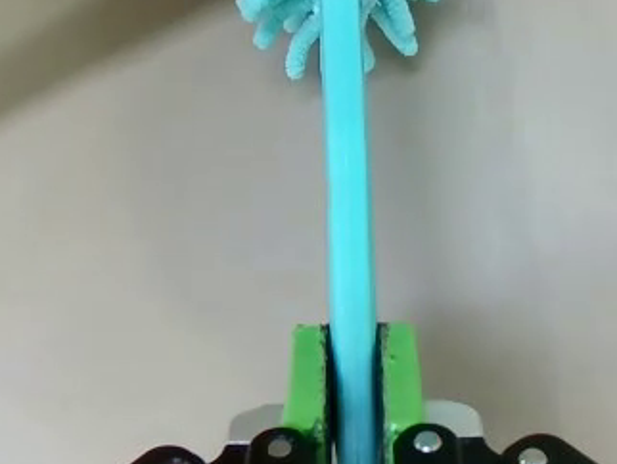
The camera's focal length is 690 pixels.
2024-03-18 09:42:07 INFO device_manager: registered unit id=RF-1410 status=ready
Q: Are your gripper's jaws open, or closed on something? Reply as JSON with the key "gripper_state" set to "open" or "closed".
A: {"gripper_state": "closed"}
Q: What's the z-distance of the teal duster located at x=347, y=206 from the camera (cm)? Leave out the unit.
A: 15.0
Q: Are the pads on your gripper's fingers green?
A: Yes, the finger pads are bright green.
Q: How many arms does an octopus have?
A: Eight arms
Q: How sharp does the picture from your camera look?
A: Slightly soft, with little fine detail
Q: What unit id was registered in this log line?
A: RF-1410
